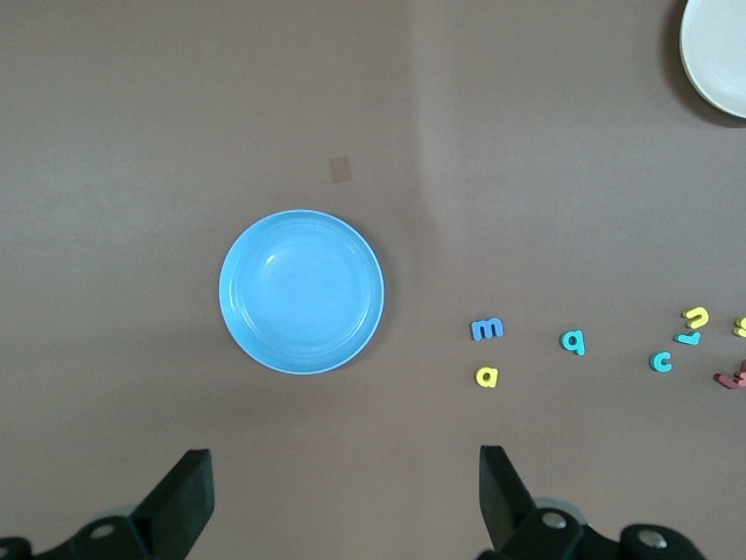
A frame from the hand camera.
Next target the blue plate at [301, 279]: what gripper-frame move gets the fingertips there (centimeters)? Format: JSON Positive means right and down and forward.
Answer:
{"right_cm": -8.3, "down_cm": -3.4, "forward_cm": 39.8}
